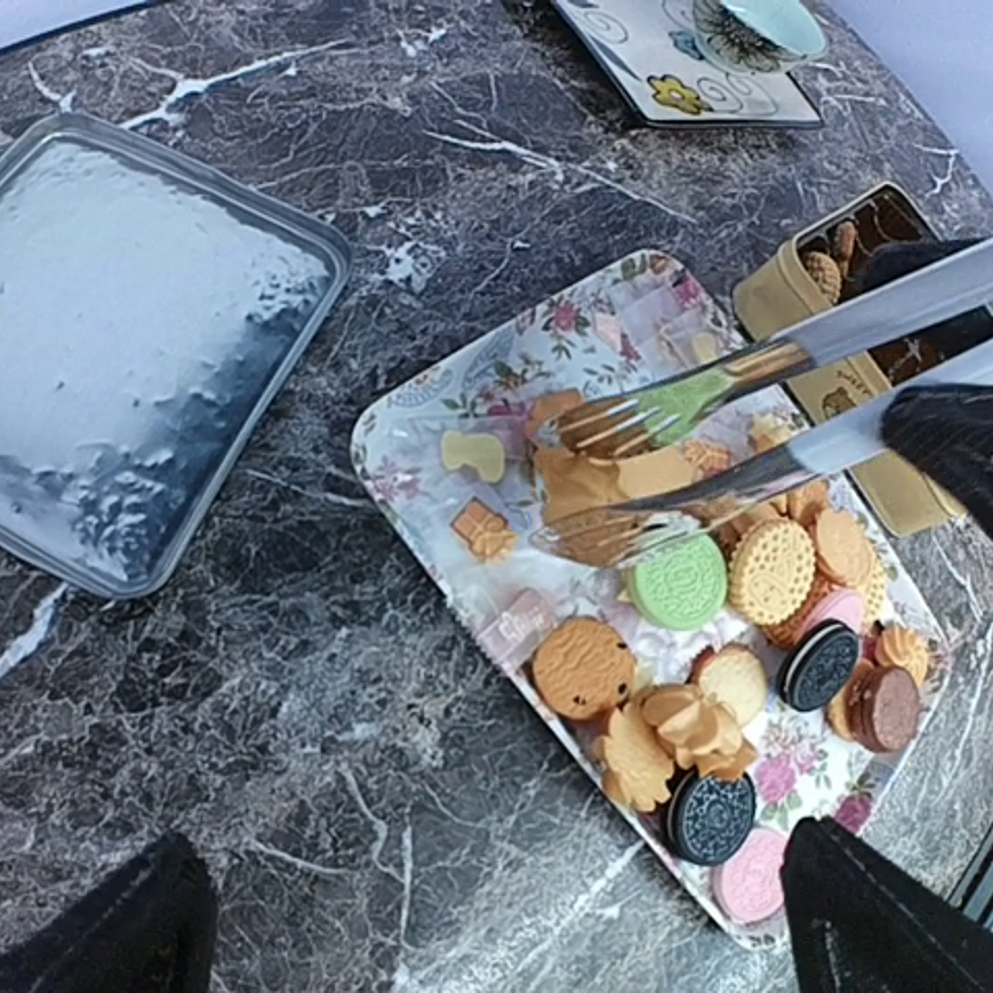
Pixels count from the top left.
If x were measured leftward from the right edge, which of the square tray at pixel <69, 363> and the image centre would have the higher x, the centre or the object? The object.
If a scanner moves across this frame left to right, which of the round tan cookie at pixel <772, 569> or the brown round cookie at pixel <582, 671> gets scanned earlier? The brown round cookie.
